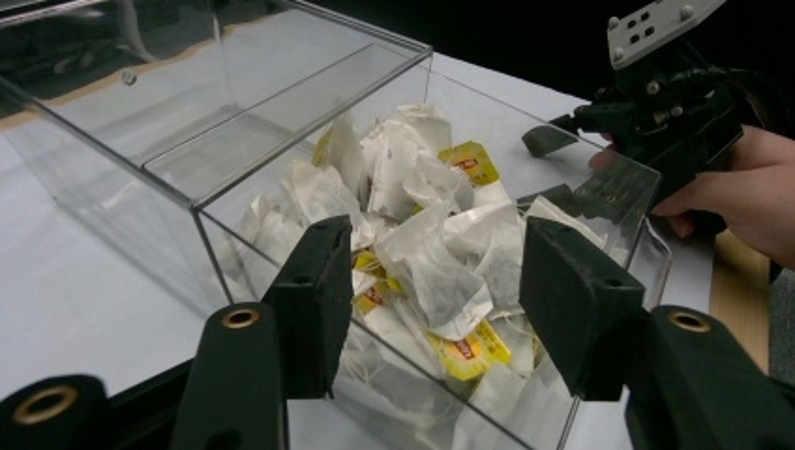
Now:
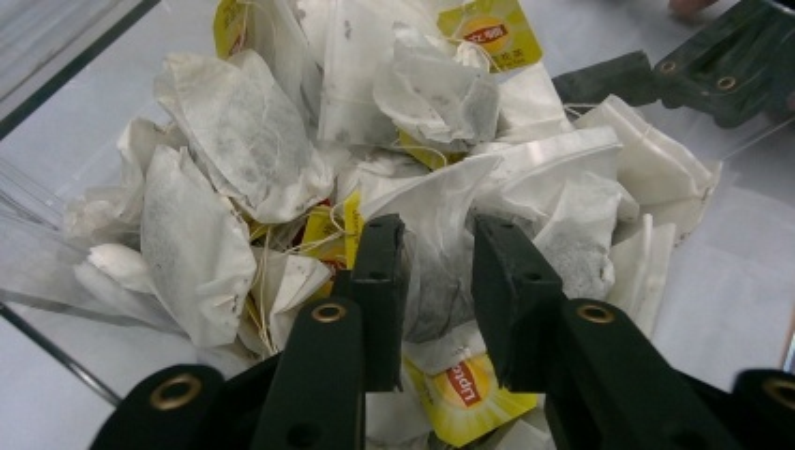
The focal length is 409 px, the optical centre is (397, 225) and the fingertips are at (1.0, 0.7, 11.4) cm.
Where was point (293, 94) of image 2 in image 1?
[353, 189]
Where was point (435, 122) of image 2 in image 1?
[438, 201]
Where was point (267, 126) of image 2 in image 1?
[339, 201]
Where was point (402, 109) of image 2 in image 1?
[419, 192]
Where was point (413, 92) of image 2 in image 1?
[426, 183]
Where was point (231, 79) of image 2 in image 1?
[319, 176]
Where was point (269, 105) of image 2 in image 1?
[340, 192]
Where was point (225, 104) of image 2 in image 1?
[315, 188]
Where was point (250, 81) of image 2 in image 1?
[329, 178]
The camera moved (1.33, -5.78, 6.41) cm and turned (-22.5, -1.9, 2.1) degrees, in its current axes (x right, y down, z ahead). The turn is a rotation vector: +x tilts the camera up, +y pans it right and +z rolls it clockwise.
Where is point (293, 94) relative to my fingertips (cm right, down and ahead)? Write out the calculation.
In image 1: (353, 189)
Lens distortion: small
Without the rotation = (353, 189) rotated by (22.5, 1.9, -2.1) degrees = (358, 14)
Shift in y = 14 - 94 = -80 px
Pixels from centre = 14 - 225 = -211 px
Depth = (focal length · move down - pixels from centre · move ahead) / shift = (409 · (-5.78) - (-211) · 6.41) / (-80) = (-2364.02 - (-1352.51)) / (-80) = -1011.51 / (-80) = 12.6 cm
Right of the camera = (x - centre x) · depth / focal length = (293 - 397) · 12.6 / 409 = -3.2 cm
Down from the camera = (y - centre y) · depth / focal length = (94 - 225) · 12.6 / 409 = -4.0 cm
From the fingertips = (right, down, depth) - fingertips = (-3.2, -4.0, 12.6) - (1.0, 0.7, 11.4) = (-4.2, -4.7, 1.2) cm
Is that point where the fingertips would close? no
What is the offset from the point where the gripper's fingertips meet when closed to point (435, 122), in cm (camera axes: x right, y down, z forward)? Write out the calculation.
In image 1: (438, 201)
Lens distortion: small
Without the rotation = (438, 201) rotated by (22.5, 1.9, -2.1) degrees = (453, 24)
Shift in y = 24 - 122 = -98 px
Pixels from centre = 24 - 225 = -201 px
Depth = (focal length · move down - pixels from centre · move ahead) / shift = (409 · (-5.78) - (-201) · 6.41) / (-98) = (-2364.02 - (-1288.41)) / (-98) = -1075.61 / (-98) = 11.0 cm
Right of the camera = (x - centre x) · depth / focal length = (435 - 397) · 11.0 / 409 = 1.0 cm
Down from the camera = (y - centre y) · depth / focal length = (122 - 225) · 11.0 / 409 = -2.8 cm
From the fingertips = (right, down, depth) - fingertips = (1.0, -2.8, 11.0) - (1.0, 0.7, 11.4) = (0.0, -3.5, -0.4) cm
Is that point where the fingertips would close? no
